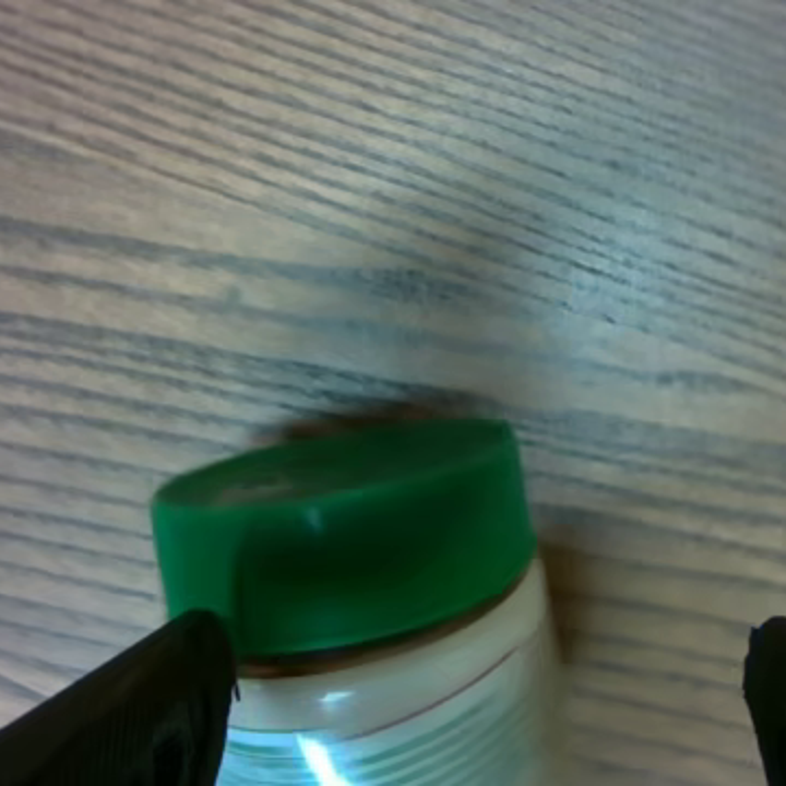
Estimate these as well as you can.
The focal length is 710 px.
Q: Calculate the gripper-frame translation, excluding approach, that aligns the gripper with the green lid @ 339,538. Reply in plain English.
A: 2.6 cm left and 0.0 cm up in the end effector's frame.
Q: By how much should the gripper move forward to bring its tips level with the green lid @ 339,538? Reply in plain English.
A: Approximately 2.4 cm.
